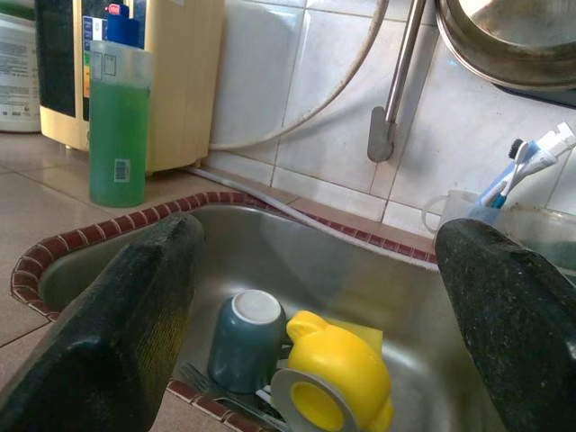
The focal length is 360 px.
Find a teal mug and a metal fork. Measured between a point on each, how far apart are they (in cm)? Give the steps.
Teal mug: pixel (250, 326), depth ≈ 37.6 cm
Metal fork: pixel (193, 375), depth ≈ 41.2 cm
Difference across the image ≈ 9.7 cm
Depth difference = 41.2 - 37.6 = 3.6 cm
Total distance = √(difference across the image² + depth difference²) = √(9.7² + 3.6²) = 10.3 cm
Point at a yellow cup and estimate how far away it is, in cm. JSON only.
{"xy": [327, 351], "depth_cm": 34.8}
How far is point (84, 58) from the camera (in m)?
0.46
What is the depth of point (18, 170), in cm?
44.7
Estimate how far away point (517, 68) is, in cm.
39.5
